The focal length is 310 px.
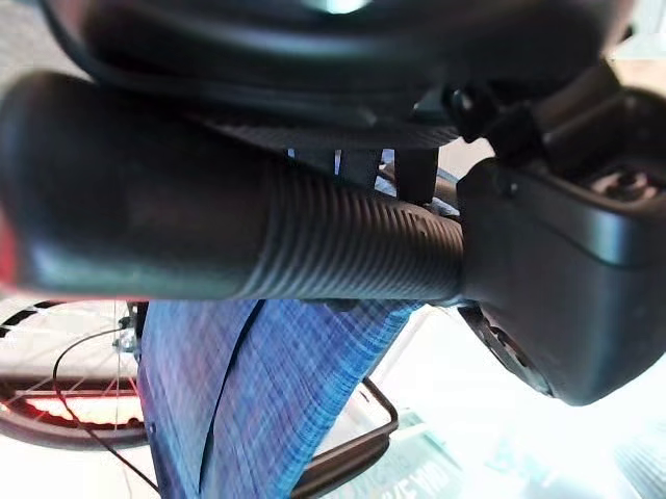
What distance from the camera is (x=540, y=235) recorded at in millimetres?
62

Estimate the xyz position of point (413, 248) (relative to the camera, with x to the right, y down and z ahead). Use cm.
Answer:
(1.5, -0.2, 7.0)

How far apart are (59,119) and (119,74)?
0.044ft

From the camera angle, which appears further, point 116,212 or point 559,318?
point 559,318

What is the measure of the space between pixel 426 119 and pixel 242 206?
40 millimetres

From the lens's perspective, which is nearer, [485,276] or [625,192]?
[625,192]

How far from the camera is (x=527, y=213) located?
63 millimetres

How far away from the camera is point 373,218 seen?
0.064 m

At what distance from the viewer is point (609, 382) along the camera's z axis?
6.3 cm

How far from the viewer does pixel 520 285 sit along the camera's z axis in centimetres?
7.0

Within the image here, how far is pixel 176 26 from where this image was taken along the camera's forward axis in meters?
0.040

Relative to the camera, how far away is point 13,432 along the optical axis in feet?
1.959

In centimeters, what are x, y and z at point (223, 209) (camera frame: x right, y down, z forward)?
(-1.8, -0.7, 4.6)

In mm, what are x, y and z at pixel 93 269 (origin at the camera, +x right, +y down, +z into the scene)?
(-32, 1, 40)

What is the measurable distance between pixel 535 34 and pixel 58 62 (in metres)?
0.747

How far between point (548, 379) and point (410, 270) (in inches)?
1.64

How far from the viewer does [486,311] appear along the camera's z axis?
0.274ft

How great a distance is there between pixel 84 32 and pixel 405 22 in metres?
0.041

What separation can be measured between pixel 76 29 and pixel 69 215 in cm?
2.3

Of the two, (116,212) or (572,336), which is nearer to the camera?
(116,212)

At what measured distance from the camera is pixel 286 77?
4.9 centimetres
